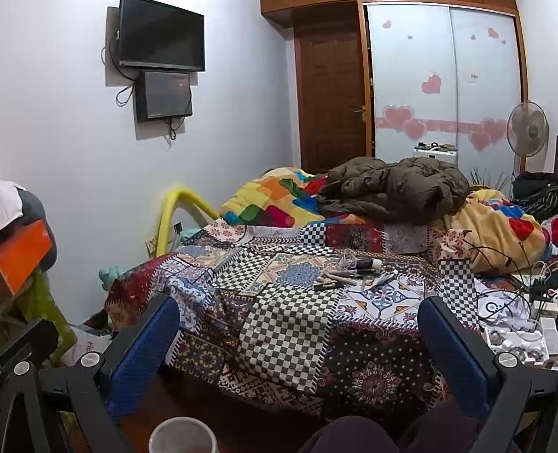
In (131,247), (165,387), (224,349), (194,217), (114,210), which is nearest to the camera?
(224,349)

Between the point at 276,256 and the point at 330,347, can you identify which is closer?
the point at 330,347

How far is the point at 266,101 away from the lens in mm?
2686

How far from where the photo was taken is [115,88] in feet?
3.875

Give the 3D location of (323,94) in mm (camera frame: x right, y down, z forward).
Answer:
(499, -1524, 3006)

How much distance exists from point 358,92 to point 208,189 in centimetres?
200.8

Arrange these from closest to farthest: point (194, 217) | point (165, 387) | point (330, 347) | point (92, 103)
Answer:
point (330, 347) → point (165, 387) → point (92, 103) → point (194, 217)

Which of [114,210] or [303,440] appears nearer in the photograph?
[303,440]

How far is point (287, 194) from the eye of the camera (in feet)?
4.143

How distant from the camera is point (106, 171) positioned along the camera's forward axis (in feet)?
4.072

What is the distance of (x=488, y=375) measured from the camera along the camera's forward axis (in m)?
0.061

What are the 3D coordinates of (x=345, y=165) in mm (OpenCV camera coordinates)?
(289, -264, 1196)

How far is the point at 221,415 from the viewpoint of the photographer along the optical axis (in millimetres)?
811

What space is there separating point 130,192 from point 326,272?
1.187 m

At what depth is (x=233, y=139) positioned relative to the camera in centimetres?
225.6

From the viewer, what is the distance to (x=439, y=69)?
1.910 meters

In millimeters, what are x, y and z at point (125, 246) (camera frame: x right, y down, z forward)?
(-845, 113, 1403)

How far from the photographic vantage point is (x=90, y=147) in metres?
1.126

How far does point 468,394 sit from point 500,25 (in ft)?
9.910

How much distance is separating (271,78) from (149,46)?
1715 millimetres

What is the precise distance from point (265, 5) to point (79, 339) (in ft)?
10.222

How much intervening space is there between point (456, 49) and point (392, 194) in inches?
81.72
